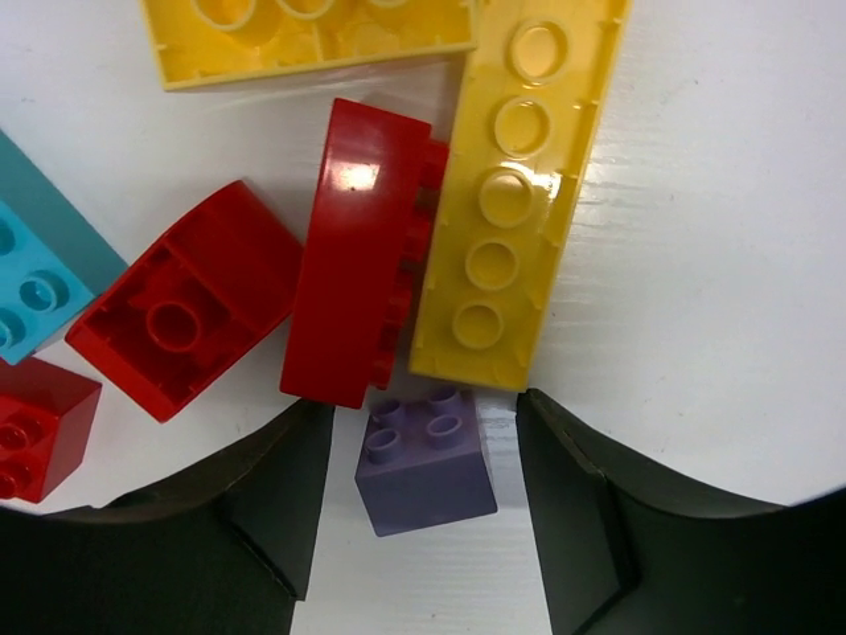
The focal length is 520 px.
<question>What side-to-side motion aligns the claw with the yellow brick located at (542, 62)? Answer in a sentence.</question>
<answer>It's 1.1 in to the right.</answer>
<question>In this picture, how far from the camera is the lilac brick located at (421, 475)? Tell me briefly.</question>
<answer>Around 4.8 in.</answer>
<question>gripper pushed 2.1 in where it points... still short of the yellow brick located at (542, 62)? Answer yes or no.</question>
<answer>no</answer>
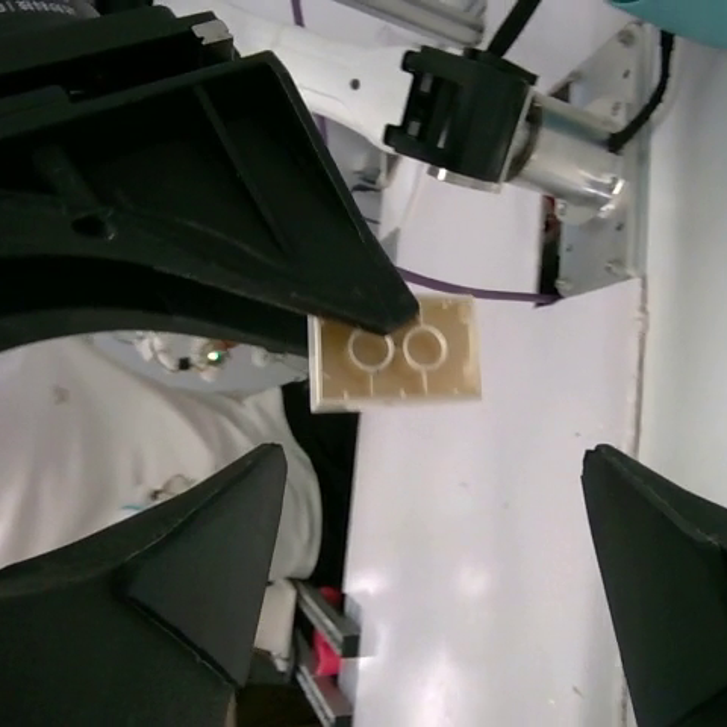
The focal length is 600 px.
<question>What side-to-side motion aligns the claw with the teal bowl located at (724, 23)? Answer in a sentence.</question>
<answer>It's 6.1 in to the right.</answer>
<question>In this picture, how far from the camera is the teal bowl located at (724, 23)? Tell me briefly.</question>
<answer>Around 12.3 in.</answer>
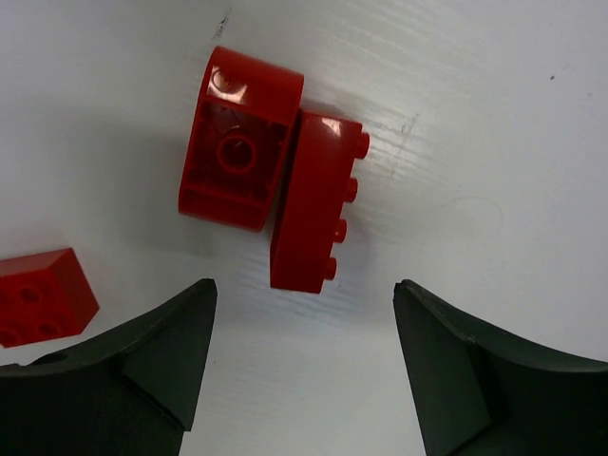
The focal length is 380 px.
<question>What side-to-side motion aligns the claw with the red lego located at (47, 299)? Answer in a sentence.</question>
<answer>It's 3.8 in to the left.</answer>
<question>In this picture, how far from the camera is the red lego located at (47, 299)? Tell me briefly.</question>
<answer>Around 5.5 in.</answer>
